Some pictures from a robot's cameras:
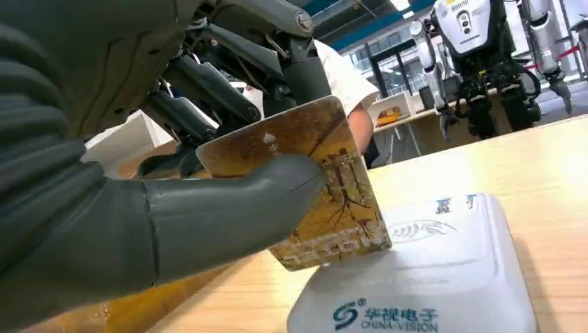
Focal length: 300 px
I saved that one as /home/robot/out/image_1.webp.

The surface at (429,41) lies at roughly 1.74 meters from the camera.
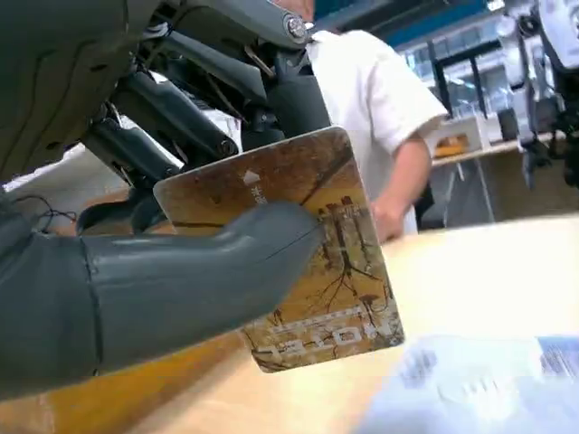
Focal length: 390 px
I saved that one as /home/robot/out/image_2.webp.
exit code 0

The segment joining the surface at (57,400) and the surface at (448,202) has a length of 2.43 meters.
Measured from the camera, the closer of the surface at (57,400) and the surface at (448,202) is the surface at (57,400).
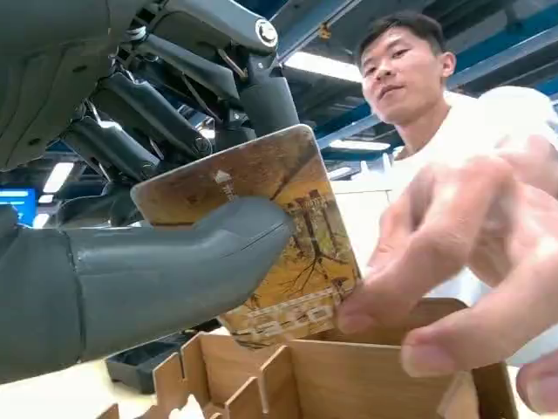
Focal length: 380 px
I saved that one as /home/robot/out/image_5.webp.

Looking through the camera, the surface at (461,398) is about 0.15 meters away.
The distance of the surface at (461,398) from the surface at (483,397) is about 0.03 meters.
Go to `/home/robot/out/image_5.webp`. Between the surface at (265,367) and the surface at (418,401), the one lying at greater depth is the surface at (265,367).
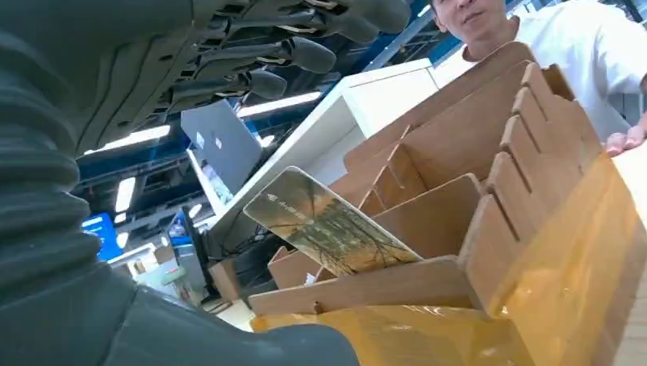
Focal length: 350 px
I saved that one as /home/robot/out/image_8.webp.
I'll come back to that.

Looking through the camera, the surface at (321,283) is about 0.18 meters away.
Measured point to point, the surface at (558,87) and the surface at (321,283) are 0.17 meters apart.
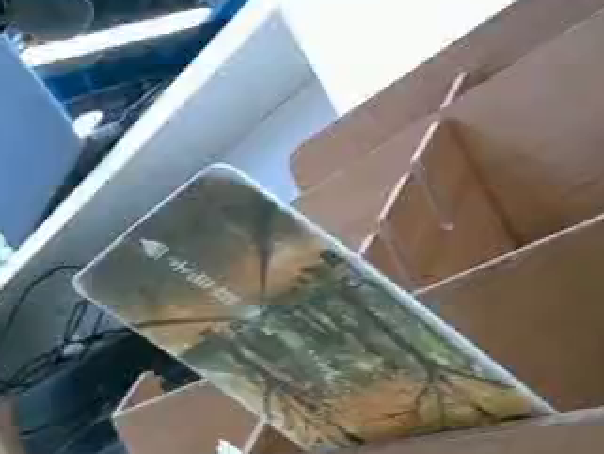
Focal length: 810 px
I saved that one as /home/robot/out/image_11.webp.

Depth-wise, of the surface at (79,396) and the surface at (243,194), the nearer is the surface at (243,194).
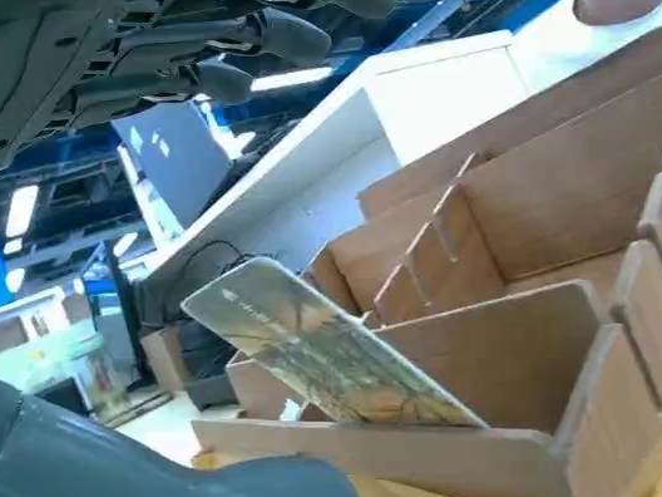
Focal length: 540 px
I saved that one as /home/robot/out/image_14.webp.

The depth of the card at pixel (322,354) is 0.12 meters.
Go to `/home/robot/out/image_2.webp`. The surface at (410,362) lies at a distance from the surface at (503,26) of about 1.93 meters.
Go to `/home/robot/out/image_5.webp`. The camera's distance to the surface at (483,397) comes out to 0.17 meters.
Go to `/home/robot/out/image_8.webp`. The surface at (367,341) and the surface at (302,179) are 0.09 meters apart.
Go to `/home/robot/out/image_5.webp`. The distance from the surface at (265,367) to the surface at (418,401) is 0.08 meters.
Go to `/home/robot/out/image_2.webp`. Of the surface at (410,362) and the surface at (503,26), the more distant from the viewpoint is the surface at (503,26).
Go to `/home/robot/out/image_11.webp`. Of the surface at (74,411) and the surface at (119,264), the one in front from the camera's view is the surface at (119,264).
